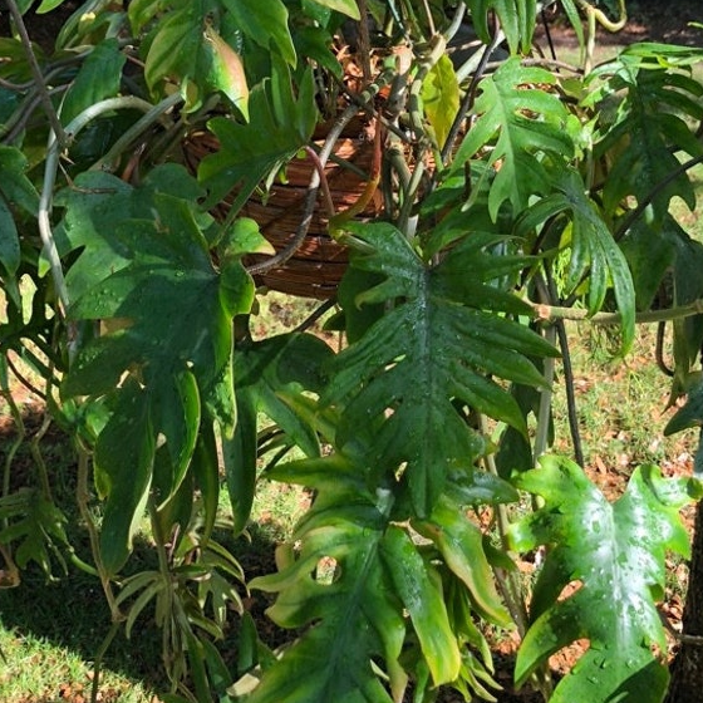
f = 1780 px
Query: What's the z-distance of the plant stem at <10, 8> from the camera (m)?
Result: 1.732 meters.
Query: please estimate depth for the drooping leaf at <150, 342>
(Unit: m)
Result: 1.561 meters.
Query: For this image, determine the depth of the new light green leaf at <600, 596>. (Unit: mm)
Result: 1595 millimeters.
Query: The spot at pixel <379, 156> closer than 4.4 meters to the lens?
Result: Yes.
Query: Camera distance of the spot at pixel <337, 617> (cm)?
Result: 154.0 centimeters.
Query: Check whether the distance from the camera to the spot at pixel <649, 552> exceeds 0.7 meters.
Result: Yes.
